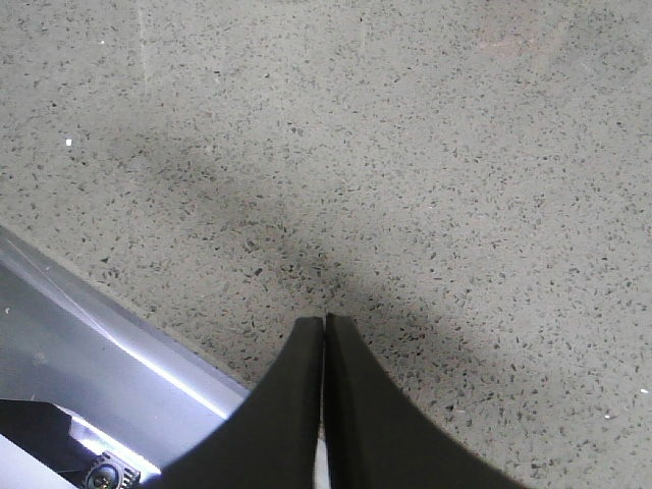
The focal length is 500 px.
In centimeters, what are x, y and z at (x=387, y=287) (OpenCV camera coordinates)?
(2.8, 2.4, 21.7)

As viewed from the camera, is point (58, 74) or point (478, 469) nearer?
point (478, 469)

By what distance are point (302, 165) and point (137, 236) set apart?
81 millimetres

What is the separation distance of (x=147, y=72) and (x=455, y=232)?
17.2cm

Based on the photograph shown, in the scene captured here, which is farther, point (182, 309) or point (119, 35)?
point (119, 35)

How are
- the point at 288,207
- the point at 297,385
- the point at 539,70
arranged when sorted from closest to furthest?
the point at 297,385, the point at 288,207, the point at 539,70

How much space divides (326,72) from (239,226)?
10.3 centimetres

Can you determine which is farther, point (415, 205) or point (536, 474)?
point (415, 205)

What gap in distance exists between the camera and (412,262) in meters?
0.223

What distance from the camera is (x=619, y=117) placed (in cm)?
27.7

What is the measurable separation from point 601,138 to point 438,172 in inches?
3.78

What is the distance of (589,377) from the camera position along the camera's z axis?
0.686ft

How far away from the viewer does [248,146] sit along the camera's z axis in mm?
242

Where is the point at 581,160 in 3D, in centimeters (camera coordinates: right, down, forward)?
(13.3, -3.7, 26.1)

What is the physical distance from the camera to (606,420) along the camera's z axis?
202 mm

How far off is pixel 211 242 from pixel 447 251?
106 mm

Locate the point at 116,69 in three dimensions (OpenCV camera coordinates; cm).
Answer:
(-10.3, -8.2, 25.4)

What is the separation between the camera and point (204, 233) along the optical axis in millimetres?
218

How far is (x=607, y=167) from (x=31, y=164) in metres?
0.279

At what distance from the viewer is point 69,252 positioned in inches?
8.24

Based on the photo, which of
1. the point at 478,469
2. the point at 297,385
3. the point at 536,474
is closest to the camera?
the point at 478,469

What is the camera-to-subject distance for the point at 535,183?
25.0 centimetres

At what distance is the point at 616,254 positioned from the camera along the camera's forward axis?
9.34 inches
